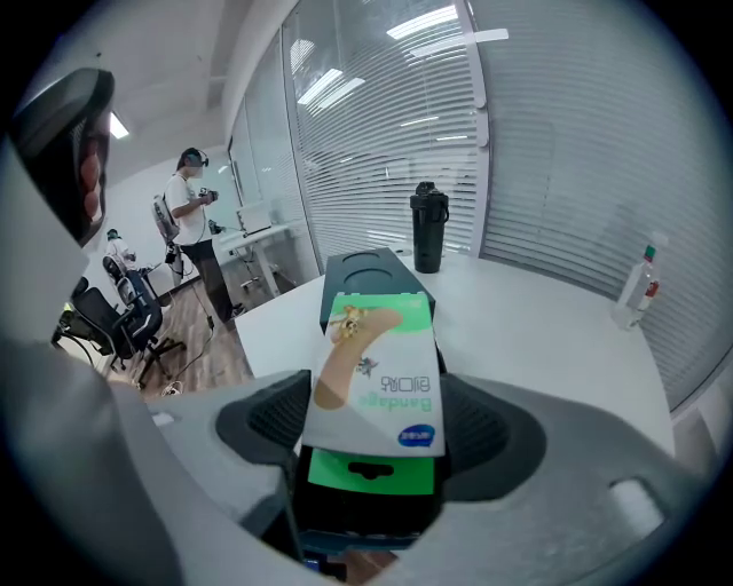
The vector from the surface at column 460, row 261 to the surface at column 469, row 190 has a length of 21.4cm.
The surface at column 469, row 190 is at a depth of 42.6cm.
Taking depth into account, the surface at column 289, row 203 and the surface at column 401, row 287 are 143.7cm apart.
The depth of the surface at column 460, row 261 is 46.4cm.
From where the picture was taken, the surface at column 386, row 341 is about 9.9cm away.
